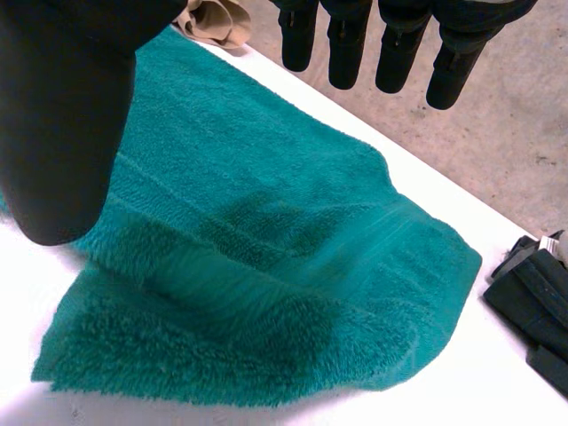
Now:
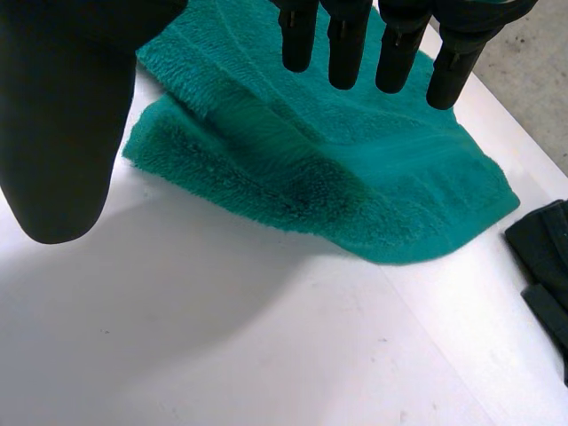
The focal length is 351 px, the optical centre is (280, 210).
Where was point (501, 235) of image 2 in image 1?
[481, 299]
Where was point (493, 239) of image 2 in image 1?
[476, 305]
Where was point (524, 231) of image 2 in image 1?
[503, 292]
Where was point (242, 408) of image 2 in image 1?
out of view
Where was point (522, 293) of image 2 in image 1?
[527, 360]
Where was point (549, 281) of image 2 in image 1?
[549, 341]
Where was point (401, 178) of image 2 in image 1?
[373, 273]
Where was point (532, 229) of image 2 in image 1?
[510, 289]
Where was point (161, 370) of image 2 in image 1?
out of view
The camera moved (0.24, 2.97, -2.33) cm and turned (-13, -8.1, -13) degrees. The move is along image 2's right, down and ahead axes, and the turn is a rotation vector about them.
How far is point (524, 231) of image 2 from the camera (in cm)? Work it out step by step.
In image 1: (503, 292)
Lens distortion: small
Corrected for the turn = (503, 292) rotated by (13, 8.1, 13) degrees = (550, 272)
Parallax in y = 272 - 231 = 41 px
Pixels from centre = 272 - 210 = 62 px
Depth = (focal length · move down - pixels from centre · move ahead) / parallax = (351 · 2.97 - 62 · (-2.33)) / 41 = (1042.47 - (-144.46)) / 41 = 1186.93 / 41 = 28.9 cm
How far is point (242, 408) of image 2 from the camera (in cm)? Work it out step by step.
In image 1: out of view, so can't triangulate
Depth by eye ≈ 12.6 cm
